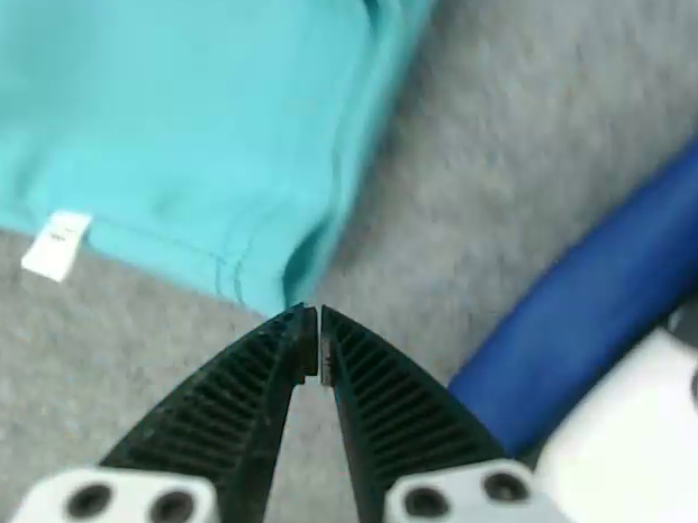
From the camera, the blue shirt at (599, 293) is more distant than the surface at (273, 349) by 4.4 centimeters.
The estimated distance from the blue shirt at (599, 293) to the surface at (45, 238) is 18.7 centimeters.
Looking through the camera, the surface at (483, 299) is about 18.5 centimeters away.
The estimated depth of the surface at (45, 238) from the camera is 18.0 centimeters.
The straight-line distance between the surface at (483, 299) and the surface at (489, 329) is 1.4 centimeters.
